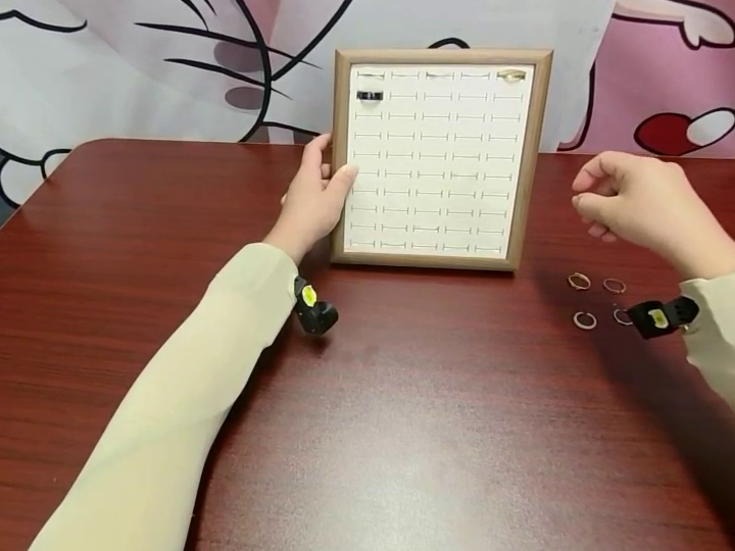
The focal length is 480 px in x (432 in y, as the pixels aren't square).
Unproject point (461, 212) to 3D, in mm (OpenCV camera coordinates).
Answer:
(94, -71, 487)

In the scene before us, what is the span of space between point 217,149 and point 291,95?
14.9 centimetres

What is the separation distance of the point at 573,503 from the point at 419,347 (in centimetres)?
16.9

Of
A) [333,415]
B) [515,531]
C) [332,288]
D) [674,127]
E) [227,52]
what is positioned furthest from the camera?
[674,127]

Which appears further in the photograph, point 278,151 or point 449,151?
point 278,151

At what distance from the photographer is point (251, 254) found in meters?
0.393

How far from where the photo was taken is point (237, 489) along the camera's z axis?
0.368 m

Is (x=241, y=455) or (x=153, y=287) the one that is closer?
(x=241, y=455)

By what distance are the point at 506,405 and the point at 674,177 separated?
0.234 m

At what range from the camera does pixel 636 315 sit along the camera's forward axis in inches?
15.88

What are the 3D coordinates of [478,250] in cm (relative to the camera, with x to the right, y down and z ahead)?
(11.4, -3.0, 50.3)

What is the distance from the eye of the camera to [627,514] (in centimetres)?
37.3

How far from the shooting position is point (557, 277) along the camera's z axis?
1.715 feet

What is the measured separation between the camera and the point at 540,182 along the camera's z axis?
25.54 inches

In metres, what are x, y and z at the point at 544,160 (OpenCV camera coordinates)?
(0.253, -0.185, 0.696)

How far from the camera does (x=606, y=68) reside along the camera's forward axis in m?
0.582

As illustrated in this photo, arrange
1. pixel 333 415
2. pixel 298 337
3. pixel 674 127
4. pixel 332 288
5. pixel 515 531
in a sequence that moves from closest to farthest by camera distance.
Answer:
pixel 515 531 → pixel 333 415 → pixel 298 337 → pixel 332 288 → pixel 674 127

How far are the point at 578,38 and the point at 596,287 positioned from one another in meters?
0.310

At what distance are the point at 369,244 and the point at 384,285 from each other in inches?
1.99

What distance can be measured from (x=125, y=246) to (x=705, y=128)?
2.471ft

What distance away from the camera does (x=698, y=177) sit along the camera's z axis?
25.24 inches

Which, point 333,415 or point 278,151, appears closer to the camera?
point 333,415

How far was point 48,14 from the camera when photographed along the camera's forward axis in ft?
1.739
